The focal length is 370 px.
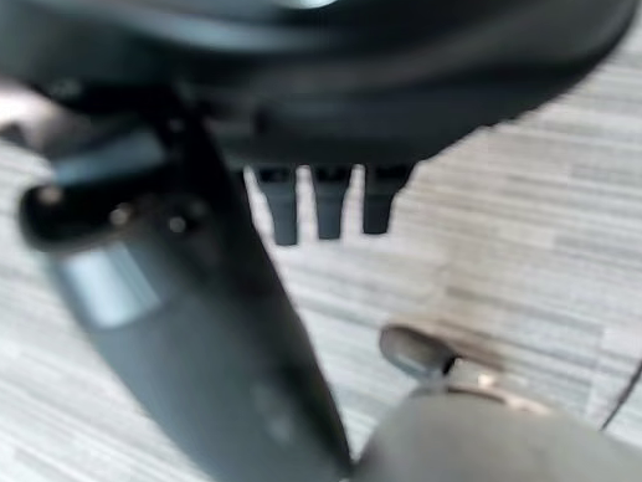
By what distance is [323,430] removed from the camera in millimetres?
73

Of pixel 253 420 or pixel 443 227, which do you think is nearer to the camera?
pixel 253 420

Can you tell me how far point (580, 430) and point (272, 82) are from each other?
0.401ft

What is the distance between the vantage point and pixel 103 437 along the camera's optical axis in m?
0.710

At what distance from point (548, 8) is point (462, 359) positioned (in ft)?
1.874

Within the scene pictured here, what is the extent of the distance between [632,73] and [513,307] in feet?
1.238

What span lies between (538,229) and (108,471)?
0.853 metres

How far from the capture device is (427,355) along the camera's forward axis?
533mm

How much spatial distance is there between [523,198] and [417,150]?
1.826 ft

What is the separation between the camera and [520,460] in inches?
3.26

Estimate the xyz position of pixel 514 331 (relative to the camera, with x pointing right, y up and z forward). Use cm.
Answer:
(28.2, -13.1, 54.0)

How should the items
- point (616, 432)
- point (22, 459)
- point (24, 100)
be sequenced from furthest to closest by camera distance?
1. point (22, 459)
2. point (616, 432)
3. point (24, 100)

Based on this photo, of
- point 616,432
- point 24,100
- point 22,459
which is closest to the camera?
point 24,100

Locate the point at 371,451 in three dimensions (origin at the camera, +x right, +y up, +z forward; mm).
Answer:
(14, -57, 100)

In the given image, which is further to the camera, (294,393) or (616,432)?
(616,432)

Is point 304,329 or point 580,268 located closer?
point 304,329

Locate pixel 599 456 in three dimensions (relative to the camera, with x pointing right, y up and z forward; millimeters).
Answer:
(68, -53, 90)

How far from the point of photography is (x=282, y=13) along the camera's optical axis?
0.148 ft

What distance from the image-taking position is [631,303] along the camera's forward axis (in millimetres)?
507

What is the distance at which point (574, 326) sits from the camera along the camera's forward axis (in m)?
0.522

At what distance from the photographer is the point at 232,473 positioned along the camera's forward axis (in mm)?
68

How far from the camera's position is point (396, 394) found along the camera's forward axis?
22.37 inches

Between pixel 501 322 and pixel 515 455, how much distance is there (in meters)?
0.515
